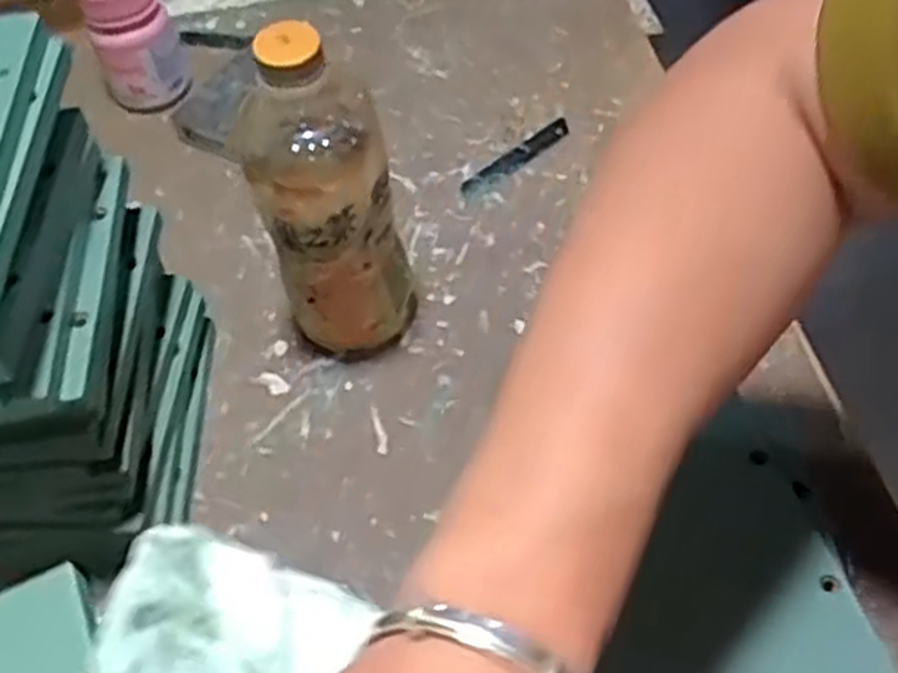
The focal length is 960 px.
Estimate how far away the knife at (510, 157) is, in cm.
65.7
